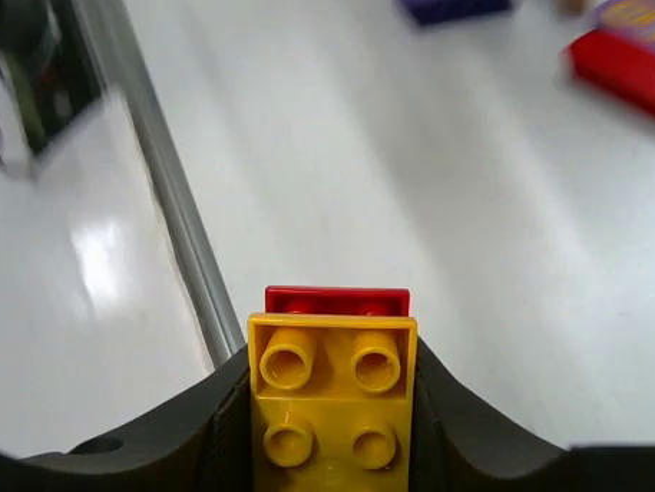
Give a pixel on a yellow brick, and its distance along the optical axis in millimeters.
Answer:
[331,462], 109 millimeters

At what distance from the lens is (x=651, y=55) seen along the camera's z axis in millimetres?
259

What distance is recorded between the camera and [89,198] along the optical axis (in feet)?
1.620

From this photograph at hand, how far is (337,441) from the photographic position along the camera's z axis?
0.108 meters

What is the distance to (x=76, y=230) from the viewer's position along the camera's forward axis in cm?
49.8

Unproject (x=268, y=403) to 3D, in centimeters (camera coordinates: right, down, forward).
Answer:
(-1.1, 3.1, 10.9)

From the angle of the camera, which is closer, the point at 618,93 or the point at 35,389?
the point at 618,93

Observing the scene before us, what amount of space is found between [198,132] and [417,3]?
0.198m

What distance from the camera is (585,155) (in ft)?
0.975

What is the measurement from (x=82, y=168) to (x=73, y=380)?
0.182m

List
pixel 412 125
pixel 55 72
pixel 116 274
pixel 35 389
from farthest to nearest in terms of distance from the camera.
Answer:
pixel 55 72 > pixel 35 389 > pixel 116 274 > pixel 412 125

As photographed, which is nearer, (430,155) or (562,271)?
(562,271)

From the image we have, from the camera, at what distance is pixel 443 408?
92mm

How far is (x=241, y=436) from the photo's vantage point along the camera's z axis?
100 millimetres

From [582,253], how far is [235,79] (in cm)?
28.0

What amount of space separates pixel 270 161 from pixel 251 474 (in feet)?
1.035

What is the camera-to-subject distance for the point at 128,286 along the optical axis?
45.7 centimetres

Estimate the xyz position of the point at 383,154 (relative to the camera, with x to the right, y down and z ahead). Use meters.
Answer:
(0.036, -0.058, 0.360)
